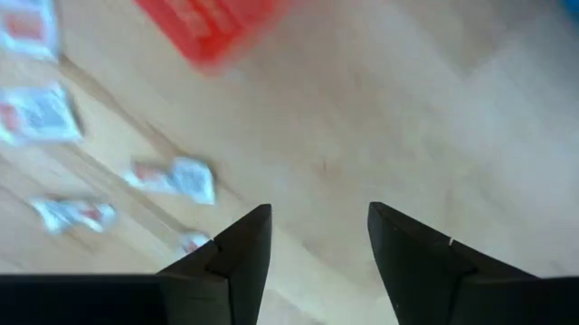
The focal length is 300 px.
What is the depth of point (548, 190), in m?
0.176
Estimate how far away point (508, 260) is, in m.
0.196
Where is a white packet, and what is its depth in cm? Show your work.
Position in the image: (37, 117)
Opposite edges: (37, 88), (41, 141)
Size in the image = √((41 − 37)² + (141 − 88)²) = 53 px
Physical size ≈ 3.6 cm
Distance = focal length × physical size / size in the image = 300 × 3.6 / 53 = 20.4 cm
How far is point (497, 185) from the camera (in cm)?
17.8
